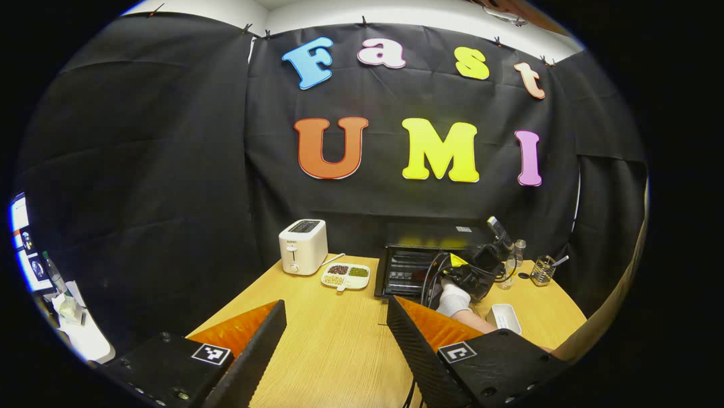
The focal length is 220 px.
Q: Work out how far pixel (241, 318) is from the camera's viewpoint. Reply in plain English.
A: The distance between the lens and pixel (241, 318) is 9.6 centimeters.
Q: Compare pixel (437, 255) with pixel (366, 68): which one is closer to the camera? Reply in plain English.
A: In the comparison between pixel (437, 255) and pixel (366, 68), the closer to the camera is pixel (437, 255).
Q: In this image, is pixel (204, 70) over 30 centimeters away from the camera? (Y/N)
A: Y
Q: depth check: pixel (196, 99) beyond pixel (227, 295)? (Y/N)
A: N
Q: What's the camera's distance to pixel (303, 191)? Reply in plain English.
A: In camera coordinates, pixel (303, 191) has a depth of 89.0 centimeters.
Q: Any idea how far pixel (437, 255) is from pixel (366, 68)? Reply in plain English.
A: distance from pixel (437, 255) to pixel (366, 68) is roughly 90.8 centimeters
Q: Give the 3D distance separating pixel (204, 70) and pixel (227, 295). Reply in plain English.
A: Pixel (204, 70) and pixel (227, 295) sit about 114.1 centimeters from each other.
